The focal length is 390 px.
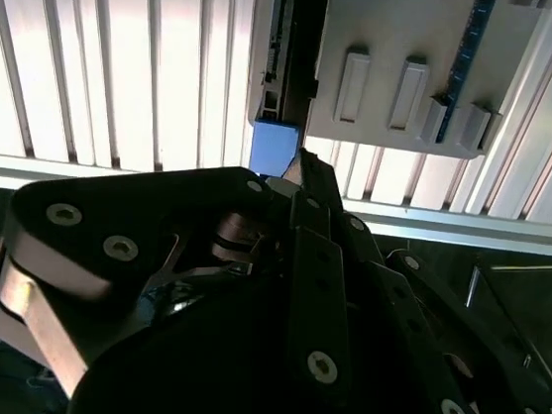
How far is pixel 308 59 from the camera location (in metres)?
0.167

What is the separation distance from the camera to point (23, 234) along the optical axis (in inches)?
2.71

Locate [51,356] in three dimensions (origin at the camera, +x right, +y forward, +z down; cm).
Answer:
(-4.1, 7.1, 2.7)

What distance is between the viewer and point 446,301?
10.8 centimetres

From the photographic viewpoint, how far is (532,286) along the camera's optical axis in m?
1.271

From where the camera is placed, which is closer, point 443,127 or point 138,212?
point 138,212

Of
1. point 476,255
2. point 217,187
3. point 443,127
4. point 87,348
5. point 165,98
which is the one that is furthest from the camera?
point 476,255

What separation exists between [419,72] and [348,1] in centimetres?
7.6

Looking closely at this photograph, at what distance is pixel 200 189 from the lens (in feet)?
0.331

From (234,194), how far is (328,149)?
0.257 metres

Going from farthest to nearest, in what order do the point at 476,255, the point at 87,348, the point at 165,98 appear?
the point at 476,255
the point at 165,98
the point at 87,348

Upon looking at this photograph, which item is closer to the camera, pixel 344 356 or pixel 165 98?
pixel 344 356

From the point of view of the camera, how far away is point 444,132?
0.306 metres

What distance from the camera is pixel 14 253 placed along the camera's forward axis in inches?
2.82

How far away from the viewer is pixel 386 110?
1.054 feet

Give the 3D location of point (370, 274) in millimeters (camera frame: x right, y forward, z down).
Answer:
(24, 98, 17)

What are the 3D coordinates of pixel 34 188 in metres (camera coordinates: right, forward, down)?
(-0.047, 0.076, -0.004)

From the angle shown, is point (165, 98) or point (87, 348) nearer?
point (87, 348)

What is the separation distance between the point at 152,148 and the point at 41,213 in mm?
297

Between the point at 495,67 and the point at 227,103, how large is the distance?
217 millimetres

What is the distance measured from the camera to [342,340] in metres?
0.072

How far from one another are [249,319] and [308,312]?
1.2cm

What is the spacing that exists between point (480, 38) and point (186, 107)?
23.2cm
